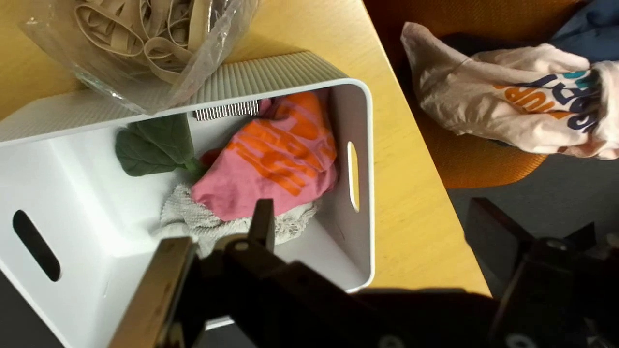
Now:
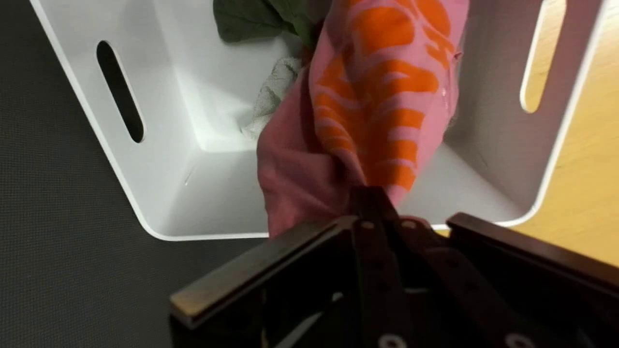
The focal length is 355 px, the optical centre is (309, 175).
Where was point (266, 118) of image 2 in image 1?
[171, 224]
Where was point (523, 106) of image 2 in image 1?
[354, 206]
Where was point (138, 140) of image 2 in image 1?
[56, 279]
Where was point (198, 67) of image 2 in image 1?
[104, 194]
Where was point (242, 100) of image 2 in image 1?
[148, 212]
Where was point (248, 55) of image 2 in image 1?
[148, 180]
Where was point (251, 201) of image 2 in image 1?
hidden
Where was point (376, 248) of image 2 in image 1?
on the gripper
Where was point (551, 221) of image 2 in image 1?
[408, 256]
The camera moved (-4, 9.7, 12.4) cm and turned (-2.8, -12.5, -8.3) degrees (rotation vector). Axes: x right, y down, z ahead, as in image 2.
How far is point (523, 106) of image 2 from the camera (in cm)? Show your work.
Same point in image 1: (354, 206)
Lens distortion: small
Corrected for the turn = (354, 206) rotated by (2.8, 12.5, 8.3) degrees = (432, 202)
Shift in y = 202 - 106 = 96 px
Pixels from centre = 202 - 175 = 27 px
Depth = (focal length * move down - pixels from centre * move ahead) / shift = (355 * 9.7 - 27 * 12.4) / 96 = (3443.5 - 334.8) / 96 = 3108.7 / 96 = 32.4 cm
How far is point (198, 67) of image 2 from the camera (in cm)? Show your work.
Same point in image 1: (104, 194)
Lens distortion: small
Corrected for the turn = (104, 194) rotated by (2.8, 12.5, 8.3) degrees = (197, 154)
Shift in y = 154 - 67 = 87 px
Pixels from centre = 154 - 175 = -21 px
Depth = (focal length * move down - pixels from centre * move ahead) / shift = (355 * 9.7 - (-21) * 12.4) / 87 = (3443.5 - (-260.4)) / 87 = 3703.9 / 87 = 42.6 cm
